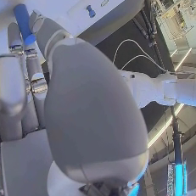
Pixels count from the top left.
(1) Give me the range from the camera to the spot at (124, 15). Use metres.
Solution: 0.471 m
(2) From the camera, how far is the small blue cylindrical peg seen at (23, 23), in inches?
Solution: 3.6 in
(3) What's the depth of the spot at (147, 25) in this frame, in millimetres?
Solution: 703 mm
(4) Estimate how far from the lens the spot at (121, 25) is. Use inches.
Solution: 25.7 in
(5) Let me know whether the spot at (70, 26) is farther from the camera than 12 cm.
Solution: yes
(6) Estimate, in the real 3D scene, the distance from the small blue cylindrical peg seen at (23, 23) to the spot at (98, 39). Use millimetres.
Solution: 511 mm
